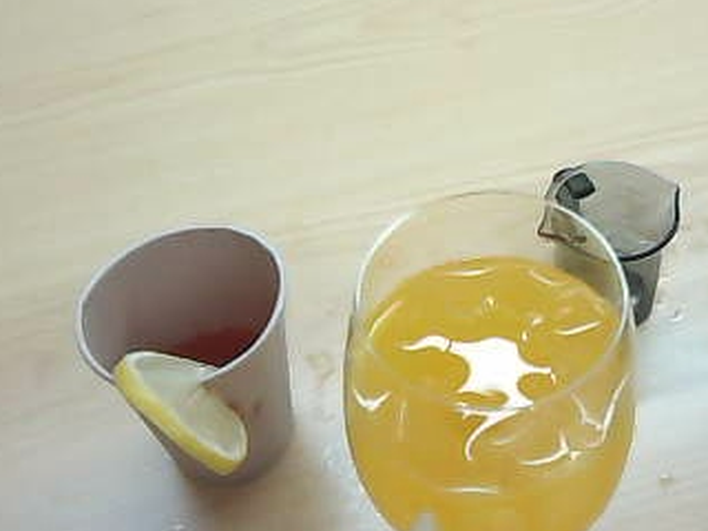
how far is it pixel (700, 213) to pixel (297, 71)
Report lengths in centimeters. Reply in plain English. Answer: Straight-line distance, pixel (700, 213) to pixel (297, 71): 24.9 cm.
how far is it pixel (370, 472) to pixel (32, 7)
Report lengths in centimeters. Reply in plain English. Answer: Straight-line distance, pixel (370, 472) to pixel (32, 7): 50.8 cm.
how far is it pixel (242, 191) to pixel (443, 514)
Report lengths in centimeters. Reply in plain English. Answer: Straight-line distance, pixel (242, 191) to pixel (443, 514): 32.6 cm.
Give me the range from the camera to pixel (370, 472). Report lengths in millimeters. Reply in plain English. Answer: Pixel (370, 472) sits 252 mm from the camera.
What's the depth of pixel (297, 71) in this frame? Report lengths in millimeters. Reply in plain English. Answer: Pixel (297, 71) has a depth from the camera of 597 mm.
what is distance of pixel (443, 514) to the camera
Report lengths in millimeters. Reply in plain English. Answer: From the lens, pixel (443, 514) is about 241 mm away.
